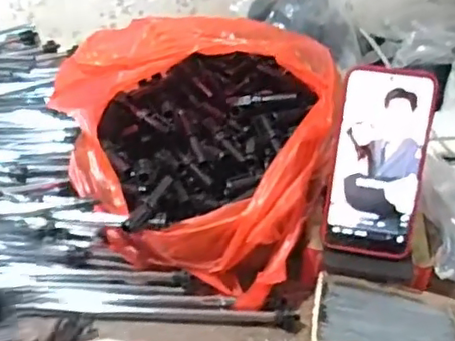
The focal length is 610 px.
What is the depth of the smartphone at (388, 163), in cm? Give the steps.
Edge pixels: (394, 68), (363, 255)
True size across the line of sight ≈ 16.6 cm
Apparent size = √((394 - 363)² + (255 - 68)²) = 190 px
Distance = focal length · true size / apparent size = 610 · 16.6 / 190 = 53.3 cm
